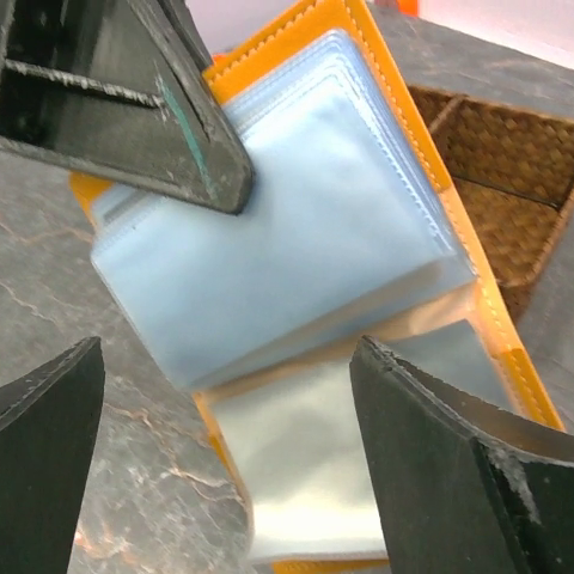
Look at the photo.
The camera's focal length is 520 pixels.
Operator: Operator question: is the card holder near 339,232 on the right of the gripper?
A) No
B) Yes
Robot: B) Yes
